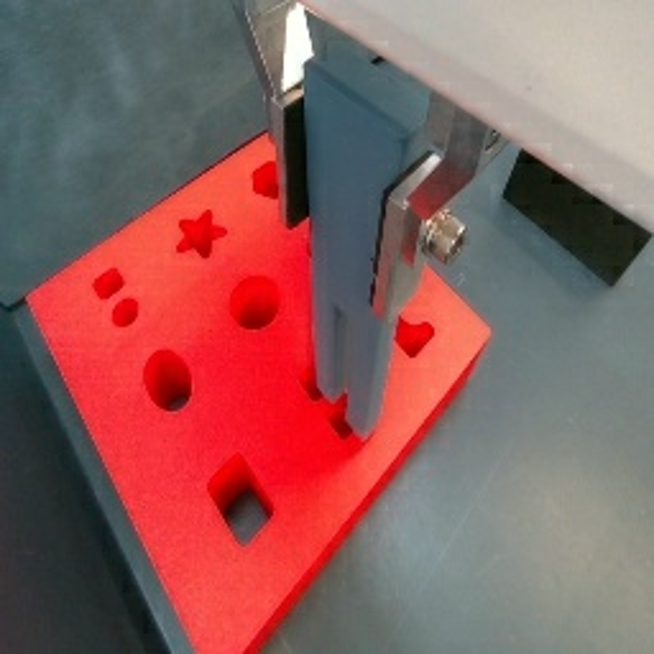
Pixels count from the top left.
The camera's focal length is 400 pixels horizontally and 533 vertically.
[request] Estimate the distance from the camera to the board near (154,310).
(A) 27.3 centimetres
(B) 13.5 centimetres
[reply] (A) 27.3 centimetres
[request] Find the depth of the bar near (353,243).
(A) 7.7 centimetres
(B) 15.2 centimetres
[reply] (B) 15.2 centimetres
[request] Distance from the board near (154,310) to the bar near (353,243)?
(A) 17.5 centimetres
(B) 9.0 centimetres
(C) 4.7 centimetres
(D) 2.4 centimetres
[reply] (A) 17.5 centimetres
